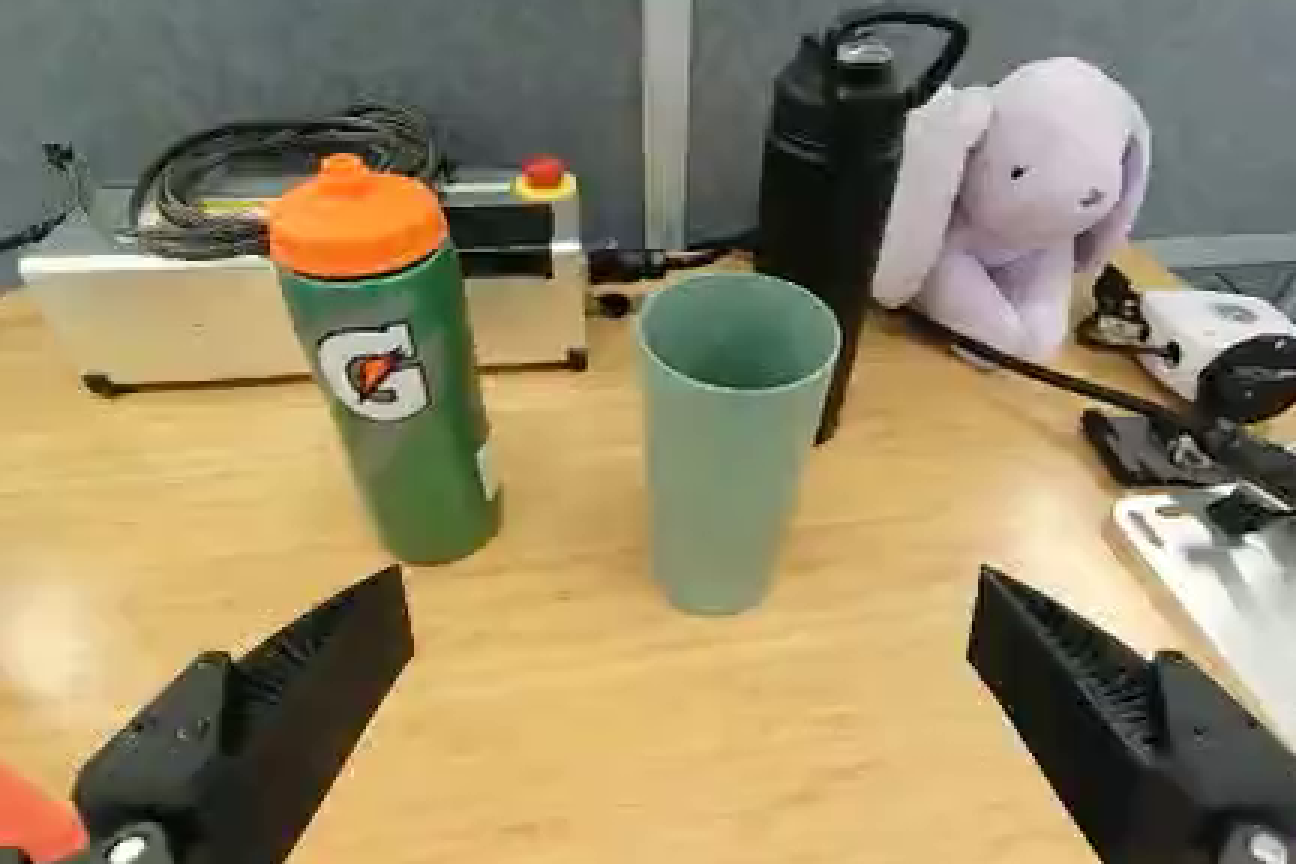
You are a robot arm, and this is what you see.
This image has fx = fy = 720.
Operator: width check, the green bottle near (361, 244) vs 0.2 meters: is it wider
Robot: No
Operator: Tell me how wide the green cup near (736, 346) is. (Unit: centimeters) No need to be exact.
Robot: About 7 centimeters across.
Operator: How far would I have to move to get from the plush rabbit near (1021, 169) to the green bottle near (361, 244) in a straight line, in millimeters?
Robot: Looks like 415 millimeters.
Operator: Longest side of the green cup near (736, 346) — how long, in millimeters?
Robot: About 173 millimeters, I think.
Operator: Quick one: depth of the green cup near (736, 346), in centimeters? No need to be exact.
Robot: It's roughly 36 centimeters from the lens.
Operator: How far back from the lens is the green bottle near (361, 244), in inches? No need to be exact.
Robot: It's 11 inches away.
